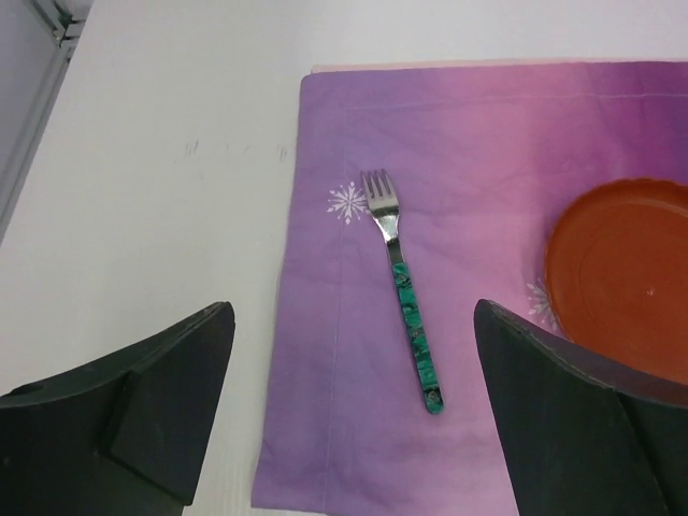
**distance camera the fork near 383,201**
I'd say 36.3 cm.

**Determine the axial distance between the fingertips and the smooth orange plate near 617,249.**
Around 13.8 cm forward.

**Operator question: is the smooth orange plate near 617,249 to the gripper's left in this view? Answer yes or no.**
no

**Please report the left/right offset of the fork near 383,201 from the gripper.**
Best guess: 2.6 cm right.

